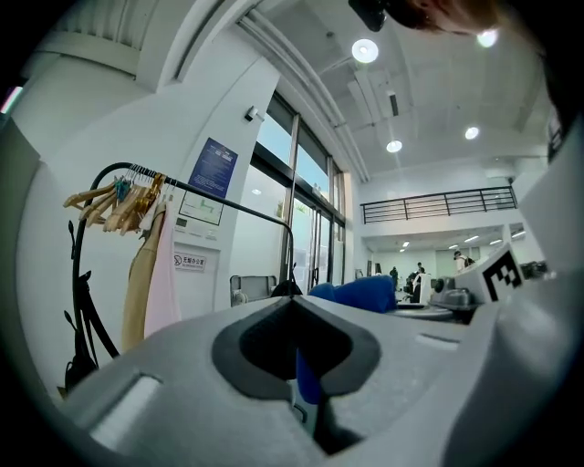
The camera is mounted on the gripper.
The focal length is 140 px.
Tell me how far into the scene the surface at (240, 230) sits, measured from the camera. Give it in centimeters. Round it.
147 centimeters
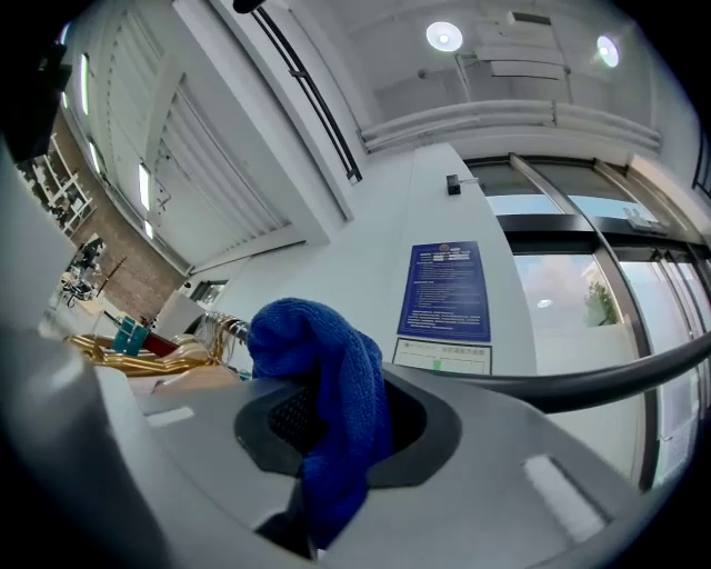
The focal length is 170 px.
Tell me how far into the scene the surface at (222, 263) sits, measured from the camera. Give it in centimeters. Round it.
227 centimeters
